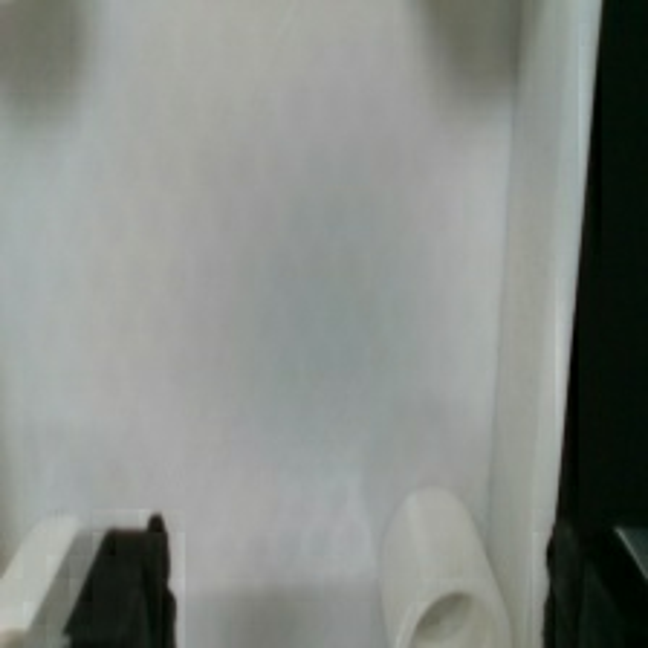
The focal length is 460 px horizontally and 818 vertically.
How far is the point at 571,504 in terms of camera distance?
0.15 metres

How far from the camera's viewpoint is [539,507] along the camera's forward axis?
0.404 ft

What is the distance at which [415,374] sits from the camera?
13.9 centimetres

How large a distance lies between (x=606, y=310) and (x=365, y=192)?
0.255 ft

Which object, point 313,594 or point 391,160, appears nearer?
point 391,160

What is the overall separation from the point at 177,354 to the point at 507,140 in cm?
10.0

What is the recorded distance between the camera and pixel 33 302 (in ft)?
0.42

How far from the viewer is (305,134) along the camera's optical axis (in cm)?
12.5

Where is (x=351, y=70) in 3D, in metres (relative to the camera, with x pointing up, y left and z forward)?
(0.038, -0.006, 0.123)

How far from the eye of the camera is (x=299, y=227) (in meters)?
0.13

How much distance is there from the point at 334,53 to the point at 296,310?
42 mm

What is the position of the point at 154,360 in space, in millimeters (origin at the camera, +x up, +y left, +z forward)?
(-7, 50, 133)

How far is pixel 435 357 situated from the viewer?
13.9 centimetres

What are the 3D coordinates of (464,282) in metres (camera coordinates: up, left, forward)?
(0.006, -0.040, 0.135)

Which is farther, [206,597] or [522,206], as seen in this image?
[206,597]

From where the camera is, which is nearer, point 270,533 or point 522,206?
point 522,206

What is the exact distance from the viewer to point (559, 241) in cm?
11.0

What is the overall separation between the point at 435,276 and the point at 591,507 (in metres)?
0.07

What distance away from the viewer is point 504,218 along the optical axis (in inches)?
5.23

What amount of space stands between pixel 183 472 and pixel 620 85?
0.14 m
